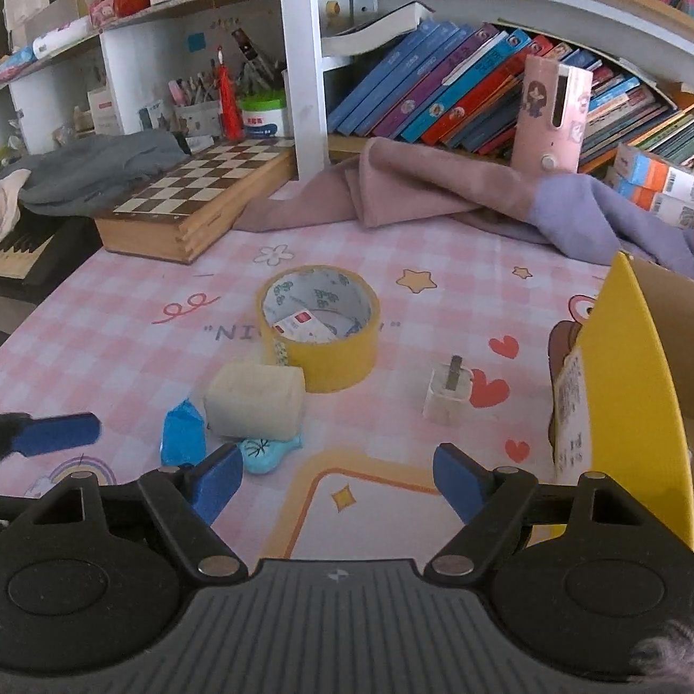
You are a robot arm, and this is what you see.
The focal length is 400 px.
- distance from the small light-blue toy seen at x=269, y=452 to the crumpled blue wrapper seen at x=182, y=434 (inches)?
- Somewhere around 2 inches.
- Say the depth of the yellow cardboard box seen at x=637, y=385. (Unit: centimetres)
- About 14 centimetres from the camera.
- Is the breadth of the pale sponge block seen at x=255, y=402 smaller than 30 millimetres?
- no
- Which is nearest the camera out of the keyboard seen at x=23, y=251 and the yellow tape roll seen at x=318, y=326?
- That's the yellow tape roll.
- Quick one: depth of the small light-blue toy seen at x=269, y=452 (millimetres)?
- Maybe 228 millimetres.
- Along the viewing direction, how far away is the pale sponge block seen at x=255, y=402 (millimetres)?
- I'd say 227 millimetres.
